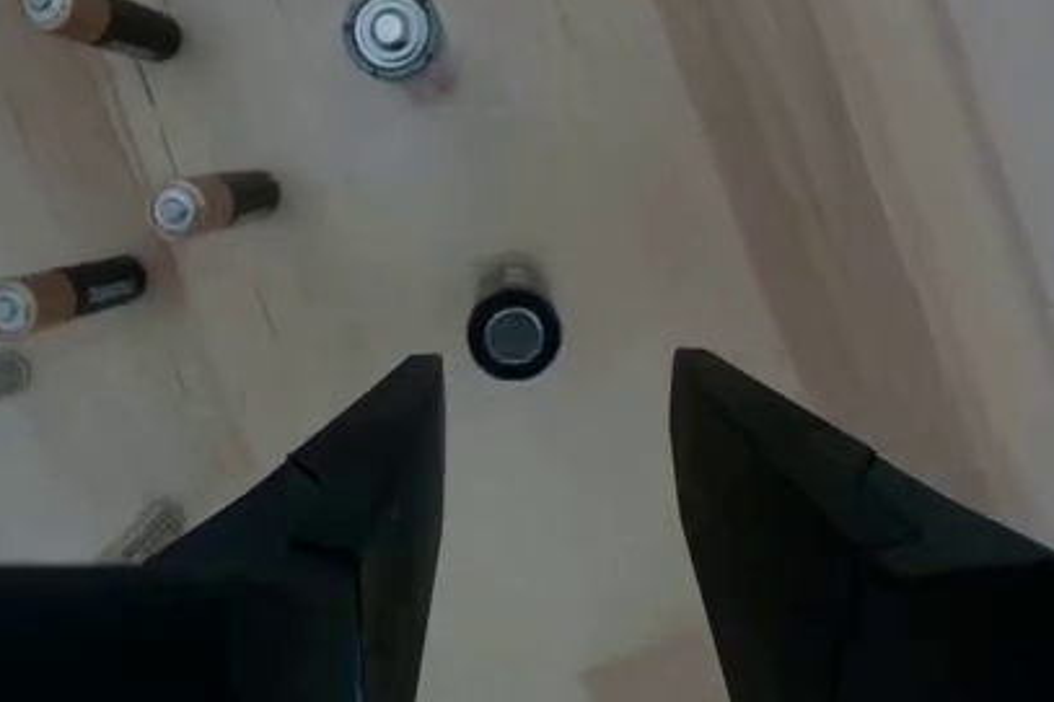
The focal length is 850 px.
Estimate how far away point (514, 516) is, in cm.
17.5
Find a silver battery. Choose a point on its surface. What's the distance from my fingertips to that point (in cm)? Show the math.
Where the fingertips would meet: pixel (540, 386), depth ~ 10.9 cm
Silver battery: pixel (392, 24), depth ~ 11.9 cm
Forward = object depth - fingertip depth = 11.9 - 10.9 = 1.0 cm
Right of the fingertips ~ -2.0 cm
Down from the fingertips ~ -4.9 cm
Straight-line distance = sqrt(forward**2 + right**2 + down**2) = sqrt(1.0**2 + (-2.0)**2 + (-4.9)**2) = 5.4 cm
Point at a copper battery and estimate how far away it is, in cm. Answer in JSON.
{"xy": [71, 6], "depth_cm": 12.8}
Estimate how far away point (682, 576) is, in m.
0.174
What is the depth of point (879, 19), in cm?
16.2
